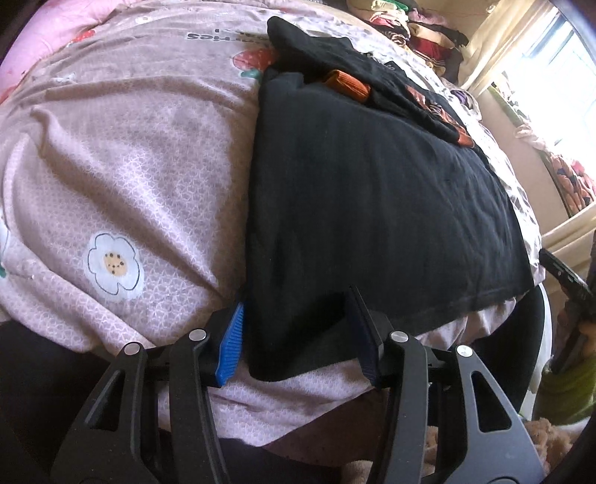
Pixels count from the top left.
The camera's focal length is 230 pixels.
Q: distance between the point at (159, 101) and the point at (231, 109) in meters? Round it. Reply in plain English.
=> Roughly 0.06 meters.
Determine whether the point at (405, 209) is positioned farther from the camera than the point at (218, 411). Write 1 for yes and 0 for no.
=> 1
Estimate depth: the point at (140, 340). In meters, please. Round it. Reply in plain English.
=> About 0.08 meters from the camera.
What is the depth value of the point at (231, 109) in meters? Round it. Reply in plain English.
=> 0.13 meters, roughly.
